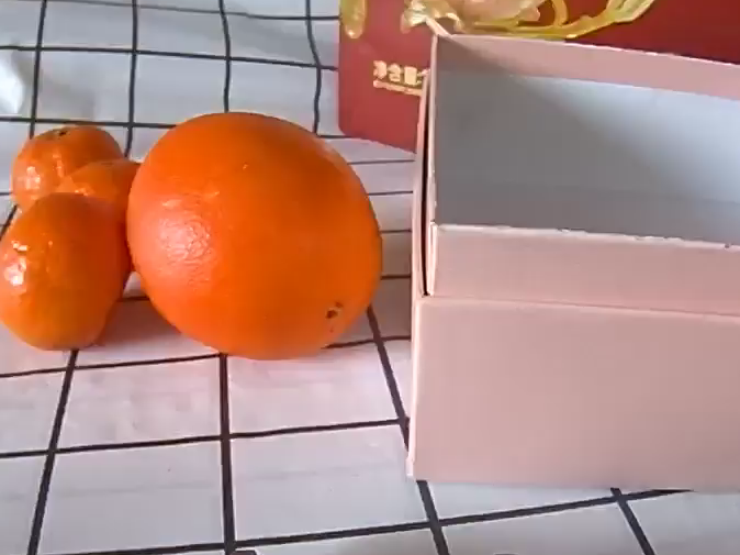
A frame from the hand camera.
[request] From which side should air be blown at the large orange located at column 249, row 223 to move it toward the photo's middle, right or left?
A) left
B) right
[reply] A) left
[request] Which side of the large orange located at column 249, row 223 would you tap to send it away from the middle of the picture, left or right?
A) right
B) left
[reply] A) right
